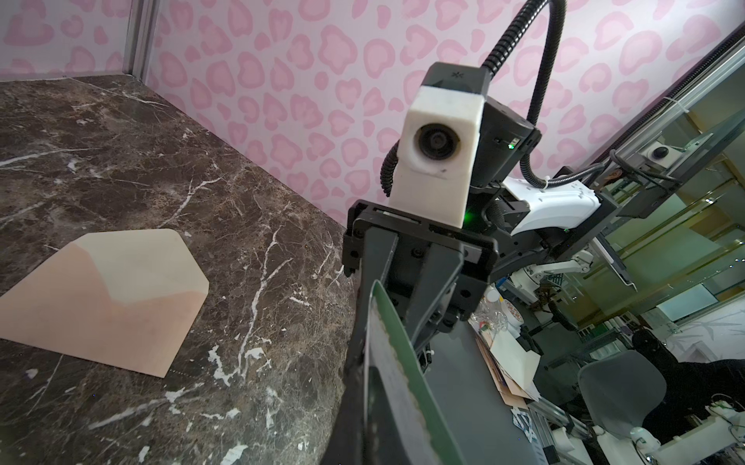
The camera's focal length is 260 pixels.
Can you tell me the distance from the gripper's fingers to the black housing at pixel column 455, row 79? approx 129 millimetres
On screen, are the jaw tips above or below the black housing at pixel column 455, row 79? below
